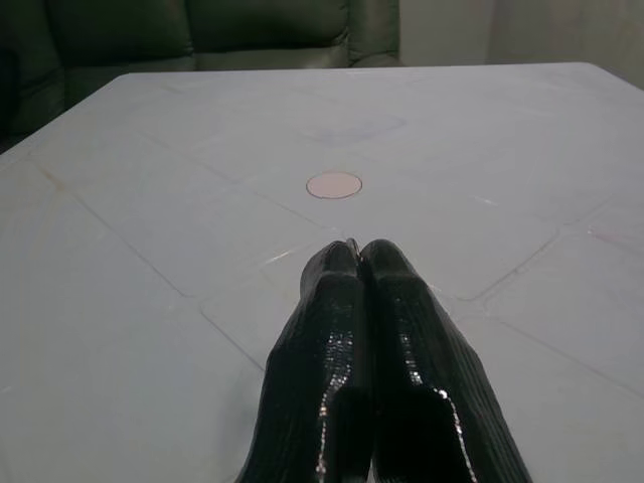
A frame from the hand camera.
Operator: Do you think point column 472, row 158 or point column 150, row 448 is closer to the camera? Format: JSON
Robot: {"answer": "point column 150, row 448"}
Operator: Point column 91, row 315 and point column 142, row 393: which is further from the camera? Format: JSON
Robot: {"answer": "point column 91, row 315"}
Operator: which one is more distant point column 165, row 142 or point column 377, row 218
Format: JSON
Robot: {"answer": "point column 165, row 142"}
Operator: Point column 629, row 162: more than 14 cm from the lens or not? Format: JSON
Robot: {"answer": true}
